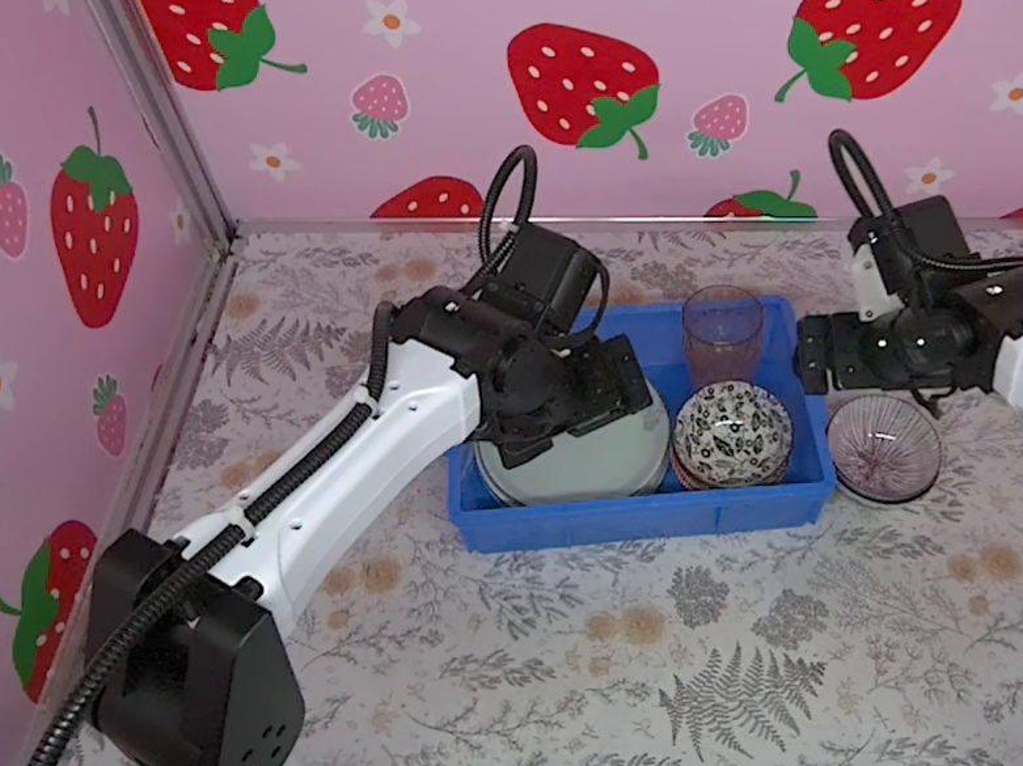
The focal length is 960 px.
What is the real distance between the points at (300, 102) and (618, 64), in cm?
37.6
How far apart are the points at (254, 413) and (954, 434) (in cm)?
77.3
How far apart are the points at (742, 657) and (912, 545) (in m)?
0.212
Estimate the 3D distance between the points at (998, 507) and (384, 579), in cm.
62.8
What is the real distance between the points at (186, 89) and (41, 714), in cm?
67.4
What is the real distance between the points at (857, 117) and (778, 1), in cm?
18.8
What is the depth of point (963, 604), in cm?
92.1
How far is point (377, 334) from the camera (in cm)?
56.1
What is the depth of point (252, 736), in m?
0.463
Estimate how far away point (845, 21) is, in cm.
105.9
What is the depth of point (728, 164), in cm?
120.9
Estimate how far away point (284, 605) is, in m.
0.467
